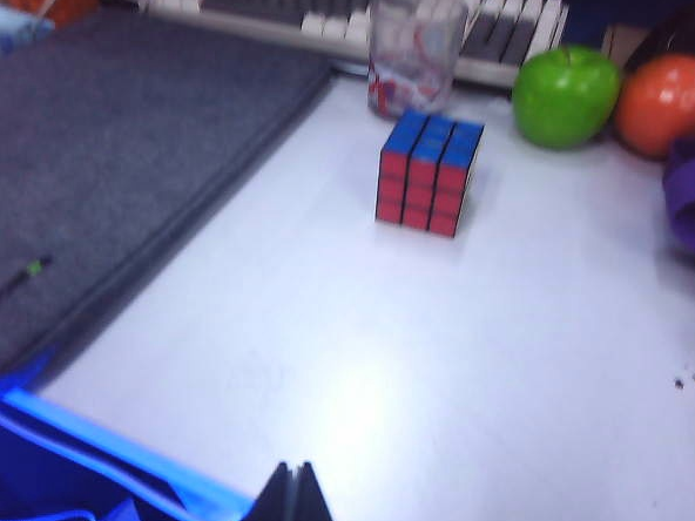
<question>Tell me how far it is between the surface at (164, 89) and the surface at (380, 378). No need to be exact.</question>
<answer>About 32 cm, straight-line.</answer>
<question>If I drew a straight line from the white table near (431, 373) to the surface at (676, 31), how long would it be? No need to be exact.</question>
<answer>Estimated: 39 cm.</answer>
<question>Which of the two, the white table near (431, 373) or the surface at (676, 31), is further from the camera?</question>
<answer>The surface at (676, 31) sits farther back.</answer>
